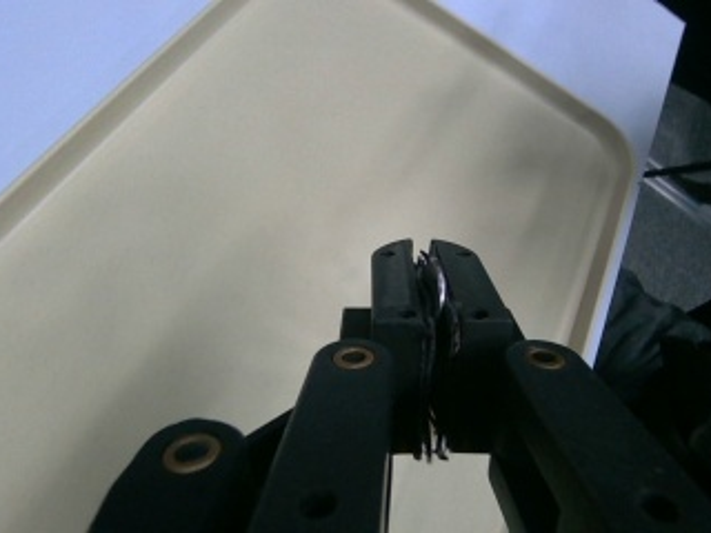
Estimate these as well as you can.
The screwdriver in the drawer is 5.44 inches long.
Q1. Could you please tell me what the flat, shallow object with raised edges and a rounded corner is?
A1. A tray.

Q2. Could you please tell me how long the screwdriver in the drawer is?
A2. The screwdriver in the drawer is 5.44 inches long.

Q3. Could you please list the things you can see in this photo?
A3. I can see a black gripper, a shallow cream tray, a pale table top and part of a grey floor with some dark items on it.

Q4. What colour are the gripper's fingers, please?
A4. The gripper's fingers are black.

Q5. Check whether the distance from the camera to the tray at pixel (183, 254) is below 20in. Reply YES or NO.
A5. YES

